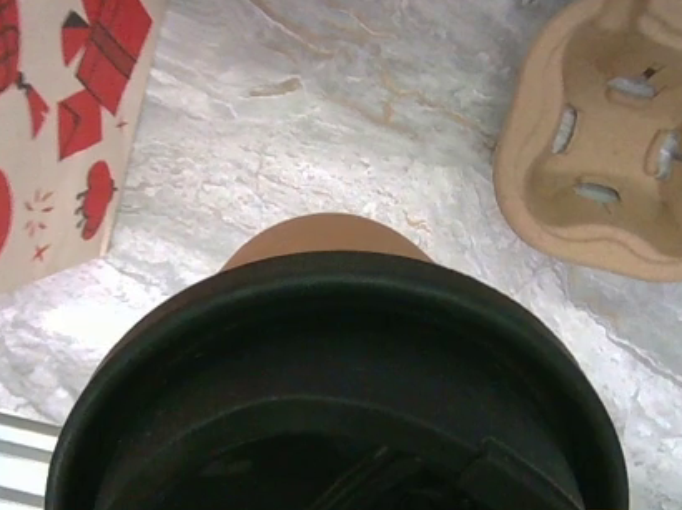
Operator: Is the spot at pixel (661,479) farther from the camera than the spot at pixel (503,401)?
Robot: yes
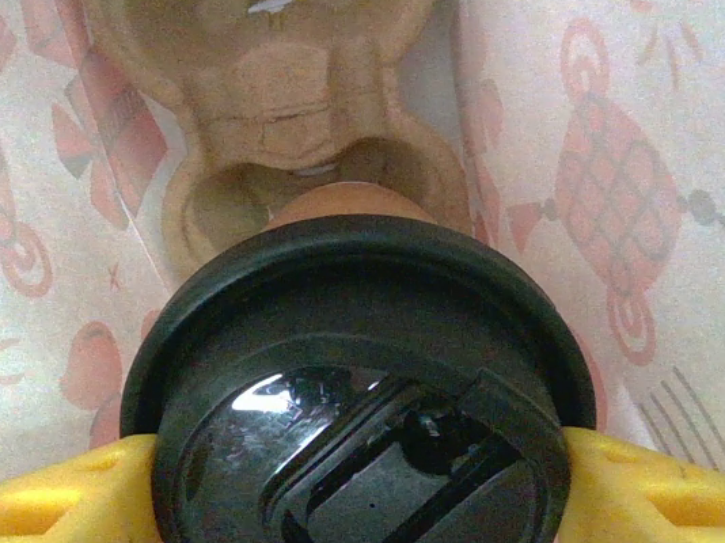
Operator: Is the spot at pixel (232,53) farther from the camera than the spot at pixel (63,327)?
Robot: yes
